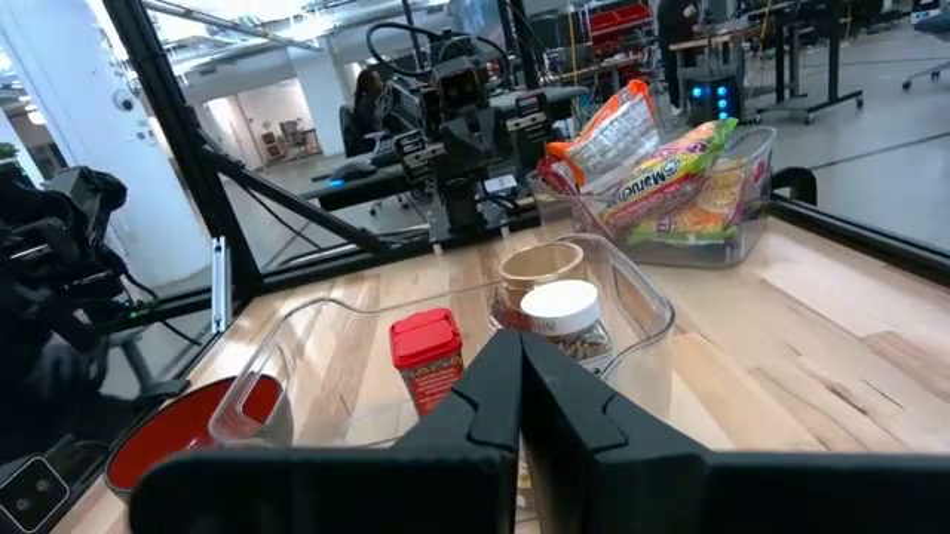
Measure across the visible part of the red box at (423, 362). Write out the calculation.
Real size: about 4.1 cm
Opposite edges: (401, 372), (460, 347)
Size in the image = sqrt((460 - 401)^2 + (372 - 347)^2) = 64 px
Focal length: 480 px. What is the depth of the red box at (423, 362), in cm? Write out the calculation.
Distance = focal length * real size / size in the image = 480 * 4.1 / 64 = 30.7 cm
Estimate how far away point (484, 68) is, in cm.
56.3
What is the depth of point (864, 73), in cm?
490.7
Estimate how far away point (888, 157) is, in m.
3.005
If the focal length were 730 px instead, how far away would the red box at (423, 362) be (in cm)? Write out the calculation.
Distance = focal length * real size / size in the image = 730 * 4.1 / 64 = 46.8 cm
